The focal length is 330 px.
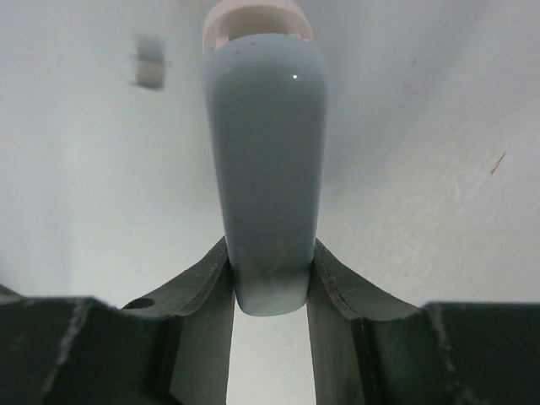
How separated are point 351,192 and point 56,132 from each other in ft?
0.564

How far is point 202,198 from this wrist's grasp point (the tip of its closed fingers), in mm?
56

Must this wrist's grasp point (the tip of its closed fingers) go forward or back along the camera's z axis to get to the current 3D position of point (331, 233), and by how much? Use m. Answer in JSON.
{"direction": "forward", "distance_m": 0.022}

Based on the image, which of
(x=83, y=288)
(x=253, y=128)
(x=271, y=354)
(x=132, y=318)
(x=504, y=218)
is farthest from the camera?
(x=83, y=288)

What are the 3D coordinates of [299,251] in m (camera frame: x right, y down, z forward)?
(0.008, 0.015, 0.106)

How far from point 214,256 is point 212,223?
78 millimetres

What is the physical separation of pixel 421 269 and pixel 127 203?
0.557 feet

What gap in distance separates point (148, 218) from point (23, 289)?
0.150 metres

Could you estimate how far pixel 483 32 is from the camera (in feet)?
0.404

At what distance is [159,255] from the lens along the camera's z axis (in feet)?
0.685

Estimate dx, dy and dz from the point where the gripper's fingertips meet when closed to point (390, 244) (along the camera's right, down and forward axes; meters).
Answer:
(0.060, 0.003, 0.016)

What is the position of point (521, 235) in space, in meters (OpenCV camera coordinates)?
(0.112, 0.014, 0.148)

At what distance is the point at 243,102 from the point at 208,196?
0.381 ft

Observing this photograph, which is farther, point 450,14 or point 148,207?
point 148,207

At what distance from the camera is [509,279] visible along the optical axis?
15.7cm

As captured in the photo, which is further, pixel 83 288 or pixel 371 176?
pixel 83 288

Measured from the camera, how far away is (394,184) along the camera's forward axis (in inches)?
6.05

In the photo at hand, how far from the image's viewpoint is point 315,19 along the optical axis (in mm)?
136

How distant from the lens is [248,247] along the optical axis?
0.102m

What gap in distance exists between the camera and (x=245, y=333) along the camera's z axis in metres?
0.216

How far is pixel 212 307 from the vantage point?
8.5cm

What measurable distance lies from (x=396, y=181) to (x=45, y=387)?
0.148 m

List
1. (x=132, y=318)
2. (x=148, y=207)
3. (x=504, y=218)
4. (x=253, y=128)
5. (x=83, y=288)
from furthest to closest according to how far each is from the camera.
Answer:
(x=83, y=288)
(x=148, y=207)
(x=504, y=218)
(x=253, y=128)
(x=132, y=318)

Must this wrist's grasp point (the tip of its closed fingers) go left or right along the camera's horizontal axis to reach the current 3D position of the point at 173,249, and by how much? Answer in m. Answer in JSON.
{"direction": "left", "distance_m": 0.061}

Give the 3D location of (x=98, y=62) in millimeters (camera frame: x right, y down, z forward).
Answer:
(-90, -73, 168)

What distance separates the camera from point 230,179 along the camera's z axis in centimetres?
8.4

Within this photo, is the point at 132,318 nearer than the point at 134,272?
Yes
